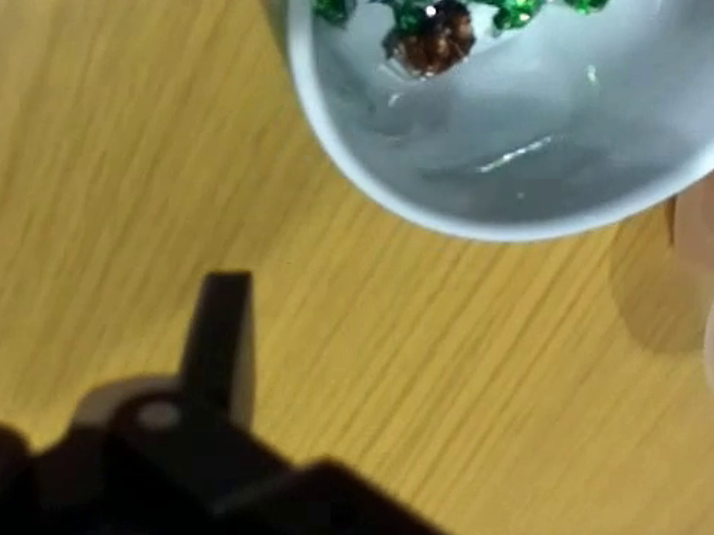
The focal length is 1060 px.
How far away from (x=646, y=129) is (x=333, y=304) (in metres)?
0.145

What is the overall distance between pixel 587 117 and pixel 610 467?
0.260 meters

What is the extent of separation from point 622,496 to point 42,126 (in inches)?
13.20

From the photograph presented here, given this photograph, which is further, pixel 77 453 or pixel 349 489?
pixel 77 453

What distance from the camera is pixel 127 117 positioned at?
0.965 ft

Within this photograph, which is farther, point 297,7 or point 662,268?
point 662,268

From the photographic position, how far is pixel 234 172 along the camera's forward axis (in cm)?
31.8

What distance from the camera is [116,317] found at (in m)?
0.343

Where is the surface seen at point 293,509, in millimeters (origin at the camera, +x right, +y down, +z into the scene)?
(-6, 21, 94)

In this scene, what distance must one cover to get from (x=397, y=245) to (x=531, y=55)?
0.339ft

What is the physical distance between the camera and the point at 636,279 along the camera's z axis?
0.405 metres

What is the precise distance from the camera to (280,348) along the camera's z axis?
37.4cm

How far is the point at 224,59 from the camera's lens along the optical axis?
291 millimetres

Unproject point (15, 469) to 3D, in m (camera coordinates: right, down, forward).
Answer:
(-0.034, 0.020, 0.106)

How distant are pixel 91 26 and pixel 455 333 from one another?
184 millimetres

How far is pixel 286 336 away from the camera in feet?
1.216

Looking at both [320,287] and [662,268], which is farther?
[662,268]

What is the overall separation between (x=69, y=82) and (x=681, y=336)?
273 millimetres

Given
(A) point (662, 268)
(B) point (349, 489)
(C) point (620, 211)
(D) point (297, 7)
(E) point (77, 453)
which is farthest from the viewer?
(A) point (662, 268)

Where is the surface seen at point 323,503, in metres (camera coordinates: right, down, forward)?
(-0.003, 0.021, 0.094)

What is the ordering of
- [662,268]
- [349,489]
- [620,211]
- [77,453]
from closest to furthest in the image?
[349,489] → [77,453] → [620,211] → [662,268]

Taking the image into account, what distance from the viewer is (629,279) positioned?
15.92 inches

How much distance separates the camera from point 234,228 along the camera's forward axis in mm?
332
